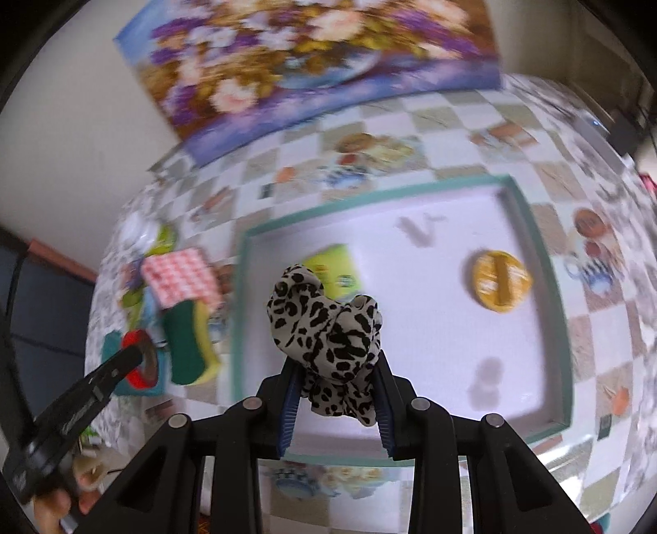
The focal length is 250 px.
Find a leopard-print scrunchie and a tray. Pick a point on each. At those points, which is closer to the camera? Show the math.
Leopard-print scrunchie: pixel (331, 338), depth ≈ 8.9 cm
Tray: pixel (416, 240), depth ≈ 22.7 cm
Depths: 8.9 < 22.7
Answer: leopard-print scrunchie
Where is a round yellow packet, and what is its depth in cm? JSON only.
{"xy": [500, 280], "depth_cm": 17.2}
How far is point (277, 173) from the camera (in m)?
0.33
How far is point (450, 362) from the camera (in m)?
0.18
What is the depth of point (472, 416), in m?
0.17
